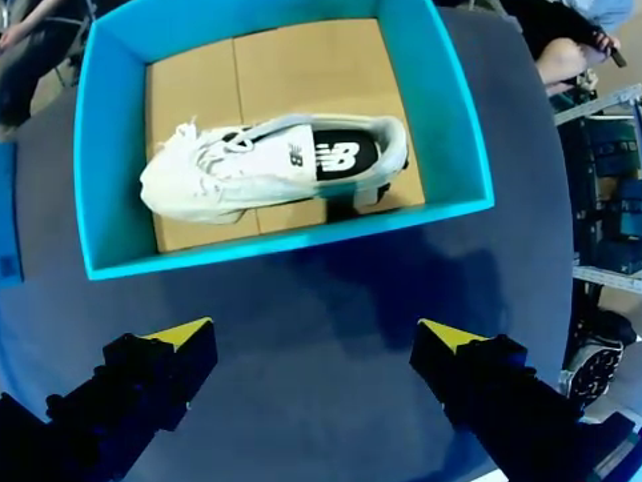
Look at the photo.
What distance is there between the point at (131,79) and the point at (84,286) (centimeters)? 33.0
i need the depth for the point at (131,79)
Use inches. 10.5
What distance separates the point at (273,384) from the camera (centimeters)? 35.7
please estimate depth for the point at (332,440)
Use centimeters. 37.1
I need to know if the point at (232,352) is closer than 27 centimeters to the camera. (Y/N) N
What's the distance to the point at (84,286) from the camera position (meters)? 0.333
